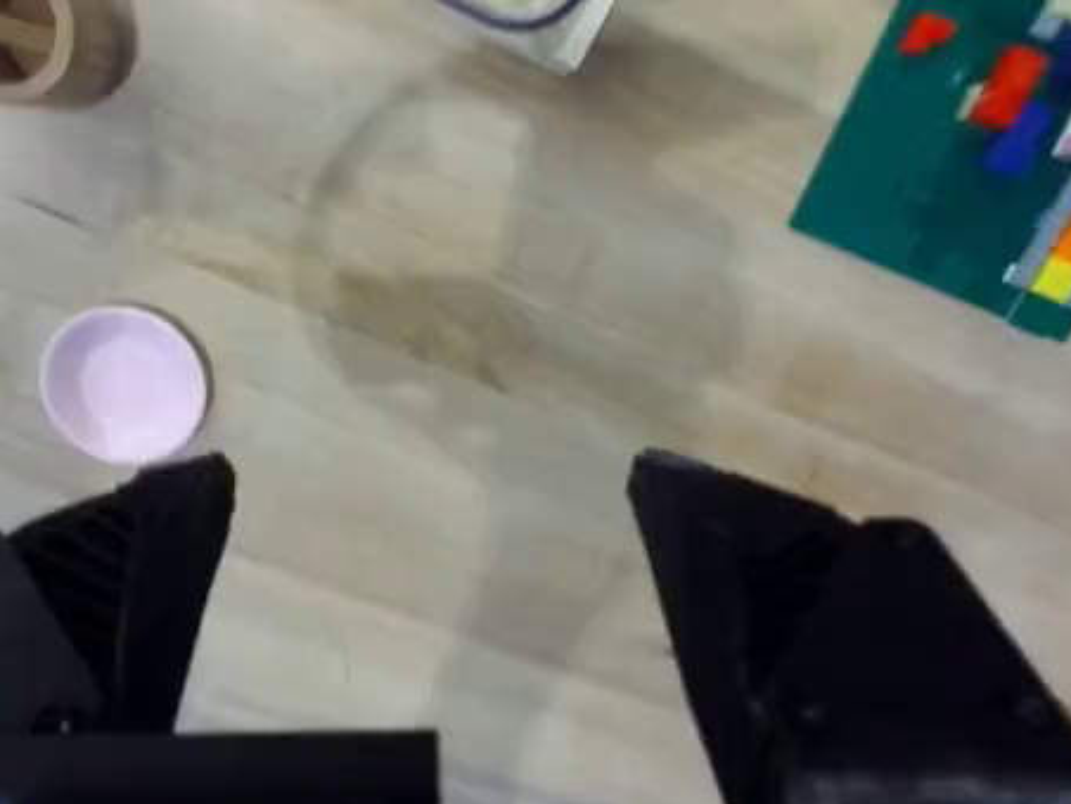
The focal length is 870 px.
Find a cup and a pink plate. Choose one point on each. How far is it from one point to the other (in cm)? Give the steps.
Cup: pixel (36, 43), depth ≈ 35.6 cm
Pink plate: pixel (126, 378), depth ≈ 42.5 cm
Gap in the image plane ≈ 13.6 cm
Depth gap = 42.5 - 35.6 = 6.9 cm
Straight-line distance = sqrt(gap in the image plane^2 + depth gap^2) = sqrt(13.6^2 + 6.9^2) = 15.3 cm
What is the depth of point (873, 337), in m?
0.438
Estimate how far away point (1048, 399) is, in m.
0.451
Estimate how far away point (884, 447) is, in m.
0.455
